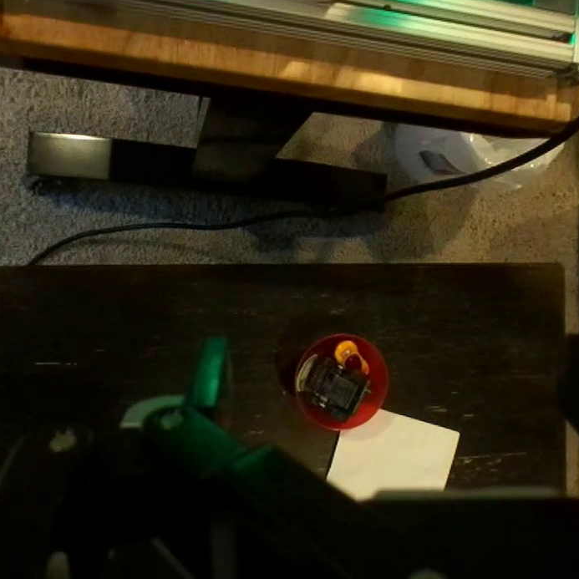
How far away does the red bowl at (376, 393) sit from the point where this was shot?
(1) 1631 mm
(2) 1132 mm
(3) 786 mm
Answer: 3
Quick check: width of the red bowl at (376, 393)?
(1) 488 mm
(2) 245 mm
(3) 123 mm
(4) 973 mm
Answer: 3
